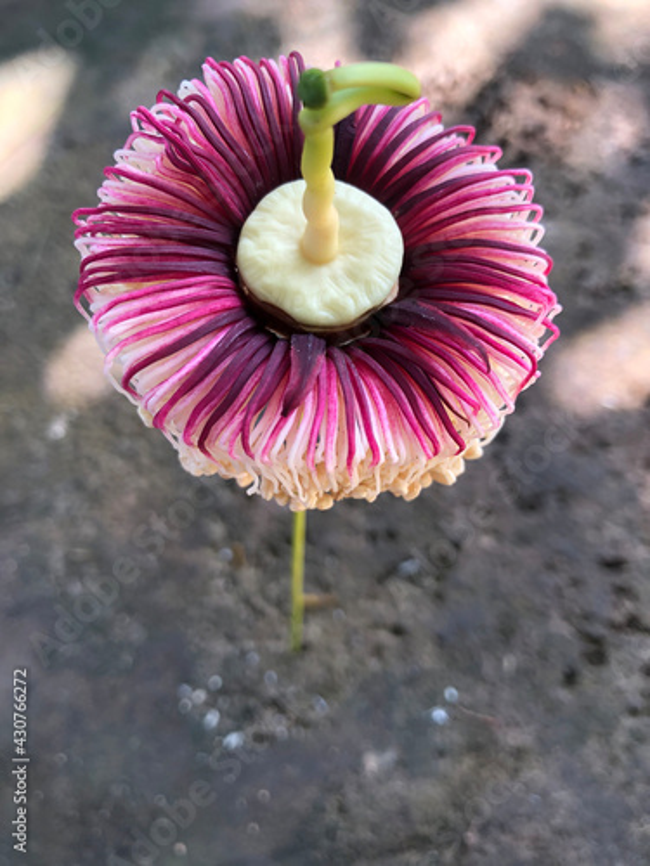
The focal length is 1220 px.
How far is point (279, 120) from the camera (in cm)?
14.4
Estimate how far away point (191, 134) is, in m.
0.140
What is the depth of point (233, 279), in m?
0.138
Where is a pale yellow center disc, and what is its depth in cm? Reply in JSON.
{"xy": [328, 279], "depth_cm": 13.3}
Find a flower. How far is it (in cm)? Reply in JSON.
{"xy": [292, 369], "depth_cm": 12.7}
